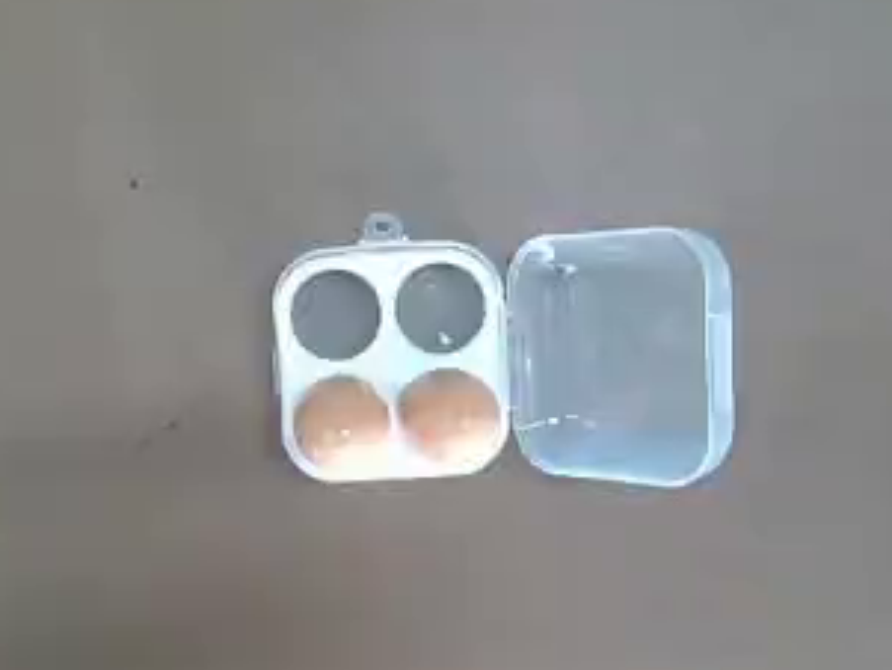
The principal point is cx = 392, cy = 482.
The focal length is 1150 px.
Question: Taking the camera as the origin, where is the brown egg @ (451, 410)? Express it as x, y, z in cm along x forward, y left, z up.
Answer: (49.9, -2.6, 3.1)

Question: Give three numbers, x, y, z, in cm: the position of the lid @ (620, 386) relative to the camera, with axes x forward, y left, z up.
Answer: (49.8, -9.9, 4.1)

